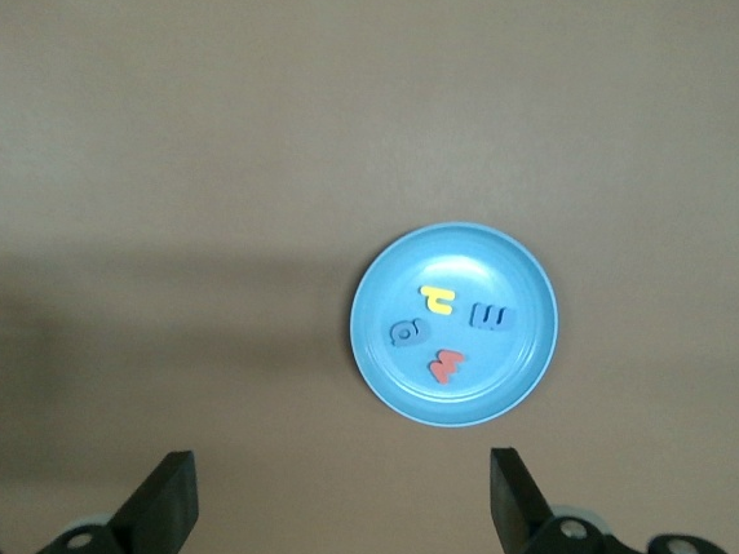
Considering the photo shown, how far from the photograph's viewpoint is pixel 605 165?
0.475 metres

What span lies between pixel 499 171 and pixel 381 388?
0.237 meters

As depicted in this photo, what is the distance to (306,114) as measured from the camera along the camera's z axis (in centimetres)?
46.8

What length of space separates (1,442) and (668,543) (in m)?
0.604

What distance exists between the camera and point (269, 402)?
0.503 meters

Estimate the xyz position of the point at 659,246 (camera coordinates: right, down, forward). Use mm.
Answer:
(286, -31, 485)

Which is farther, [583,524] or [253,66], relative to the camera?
[253,66]

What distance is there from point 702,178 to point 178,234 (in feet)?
1.671

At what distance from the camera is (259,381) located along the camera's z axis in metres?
0.500

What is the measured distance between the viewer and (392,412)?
50.5cm

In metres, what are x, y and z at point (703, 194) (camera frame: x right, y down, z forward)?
(0.326, -0.081, 0.478)

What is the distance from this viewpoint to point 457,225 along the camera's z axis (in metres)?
0.458

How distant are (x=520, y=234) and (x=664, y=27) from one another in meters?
0.234

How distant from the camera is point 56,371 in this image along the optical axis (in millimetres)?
497

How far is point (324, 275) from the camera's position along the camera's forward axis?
1.598 feet

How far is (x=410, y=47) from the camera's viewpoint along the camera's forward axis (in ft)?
1.509

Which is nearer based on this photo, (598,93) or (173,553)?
(173,553)

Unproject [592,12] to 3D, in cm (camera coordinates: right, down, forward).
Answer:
(20.7, -24.7, 45.7)

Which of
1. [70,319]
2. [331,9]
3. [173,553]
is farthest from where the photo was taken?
[70,319]

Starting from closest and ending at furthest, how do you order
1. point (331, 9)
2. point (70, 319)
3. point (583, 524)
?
point (583, 524)
point (331, 9)
point (70, 319)

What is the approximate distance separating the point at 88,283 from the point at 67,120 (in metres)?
0.154

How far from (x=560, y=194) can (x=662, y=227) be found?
0.108 meters

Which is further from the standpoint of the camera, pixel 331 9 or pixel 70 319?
pixel 70 319
